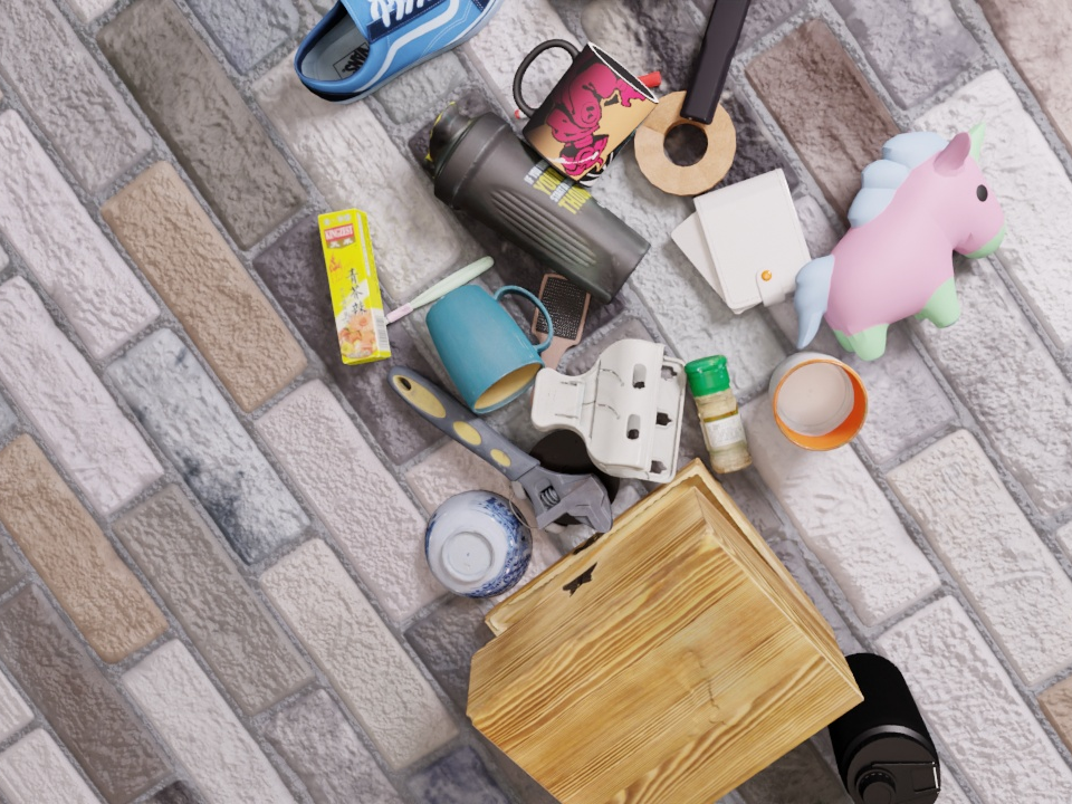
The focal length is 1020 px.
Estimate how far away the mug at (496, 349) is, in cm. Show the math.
Opposite edges: (457, 287), (517, 396)
True size ≈ 11.9 cm
Apparent size = sqrt((517 - 457)^2 + (396 - 287)^2) = 124 px
Depth = focal length * true size / apparent size = 1020 * 11.9 / 124 = 97.9 cm
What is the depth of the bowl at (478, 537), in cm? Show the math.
Opposite edges: (424, 544), (532, 544)
True size ≈ 10.8 cm
Apparent size = 532 - 424 = 108 px
Depth = focal length * true size / apparent size = 1020 * 10.8 / 108 = 102.0 cm
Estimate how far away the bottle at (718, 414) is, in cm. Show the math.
Opposite edges: (703, 357), (733, 472)
True size ≈ 11.4 cm
Apparent size = sqrt((733 - 703)^2 + (472 - 357)^2) = 119 px
Depth = focal length * true size / apparent size = 1020 * 11.4 / 119 = 97.7 cm
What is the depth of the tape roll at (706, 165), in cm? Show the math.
Opposite edges: (684, 91), (684, 196)
True size ≈ 9.8 cm
Apparent size = 196 - 91 = 105 px
Depth = focal length * true size / apparent size = 1020 * 9.8 / 105 = 95.2 cm
